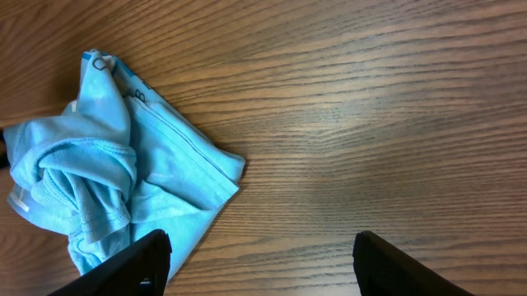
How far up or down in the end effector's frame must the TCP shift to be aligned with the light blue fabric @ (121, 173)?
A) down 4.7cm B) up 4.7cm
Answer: A
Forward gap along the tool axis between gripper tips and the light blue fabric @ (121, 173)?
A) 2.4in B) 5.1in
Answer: B
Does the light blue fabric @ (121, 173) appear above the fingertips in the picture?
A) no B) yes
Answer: B
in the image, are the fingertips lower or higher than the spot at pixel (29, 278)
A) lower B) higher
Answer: B
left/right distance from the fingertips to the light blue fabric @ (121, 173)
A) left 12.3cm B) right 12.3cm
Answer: A
